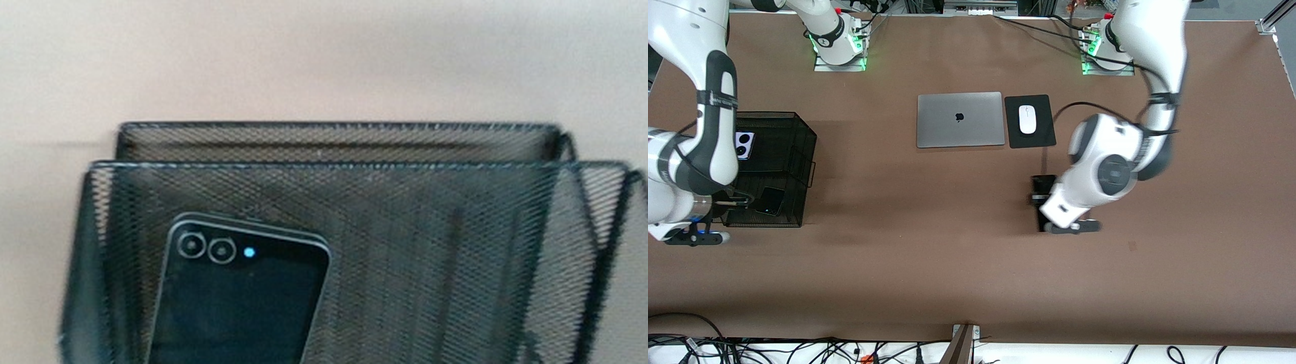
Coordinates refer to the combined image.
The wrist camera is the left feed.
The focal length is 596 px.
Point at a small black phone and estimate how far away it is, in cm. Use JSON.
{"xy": [235, 305], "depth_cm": 26.7}
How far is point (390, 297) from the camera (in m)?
0.358
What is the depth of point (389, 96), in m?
0.320
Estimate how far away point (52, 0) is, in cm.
29.8
